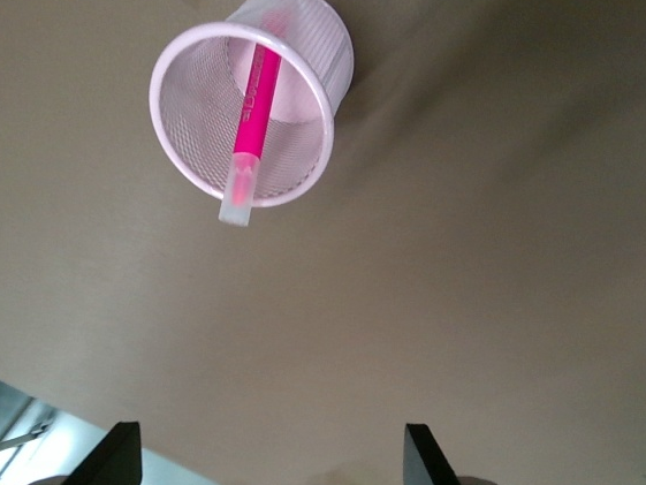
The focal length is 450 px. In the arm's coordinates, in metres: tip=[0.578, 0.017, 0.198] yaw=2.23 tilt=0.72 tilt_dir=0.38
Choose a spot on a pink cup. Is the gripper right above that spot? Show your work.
Pink cup: pixel (317, 52)
Where the gripper would land: (353, 159)
Error right in the image ≈ -0.012 m
Error up in the image ≈ 0.089 m
Image right, in the arm's axes = (cos(yaw), sin(yaw)) = (cos(2.23), sin(2.23)) = (-0.612, 0.790)
Image up, in the arm's axes = (-sin(yaw), cos(yaw)) = (-0.790, -0.612)
Move = error right · image right + error up · image up = -0.012 · (-0.612, 0.790) + 0.089 · (-0.790, -0.612) = (-0.063, -0.064) m
Goal = tip + move = (0.578, 0.017) + (-0.063, -0.064) = (0.515, -0.047) m
Distance to move = √((-0.063)² + (-0.064)²) = 0.090 m
Lined up (within 0.02 m)? 0.090 ≥ 0.02, so no
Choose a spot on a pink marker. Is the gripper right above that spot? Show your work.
Pink marker: pixel (250, 121)
Where the gripper would land: (353, 159)
Error right in the image ≈ -0.041 m
Error up in the image ≈ 0.061 m
Image right, in the arm's axes = (cos(yaw), sin(yaw)) = (cos(2.23), sin(2.23)) = (-0.612, 0.790)
Image up, in the arm's axes = (-sin(yaw), cos(yaw)) = (-0.790, -0.612)
Move = error right · image right + error up · image up = -0.041 · (-0.612, 0.790) + 0.061 · (-0.790, -0.612) = (-0.023, -0.070) m
Goal = tip + move = (0.578, 0.017) + (-0.023, -0.070) = (0.555, -0.053) m
Distance to move = √((-0.023)² + (-0.070)²) = 0.074 m
Lined up (within 0.02 m)? 0.074 ≥ 0.02, so no
